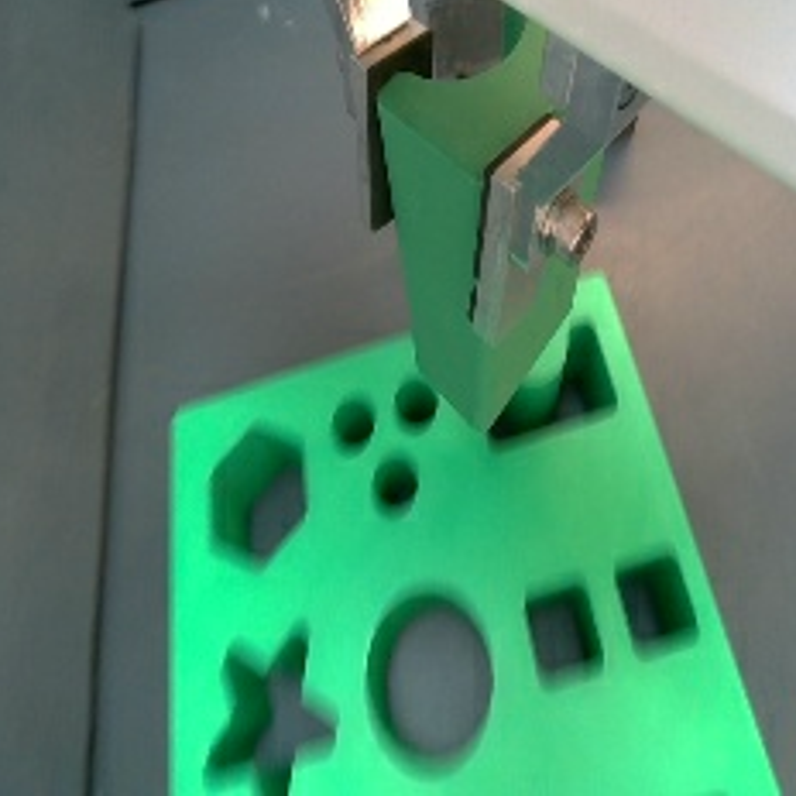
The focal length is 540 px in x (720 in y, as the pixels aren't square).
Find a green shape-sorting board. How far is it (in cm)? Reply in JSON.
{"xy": [536, 523], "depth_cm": 23.6}
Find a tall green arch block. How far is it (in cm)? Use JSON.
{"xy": [444, 142], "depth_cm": 12.3}
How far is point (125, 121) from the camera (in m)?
0.425
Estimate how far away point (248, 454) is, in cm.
28.0
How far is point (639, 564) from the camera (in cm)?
23.0
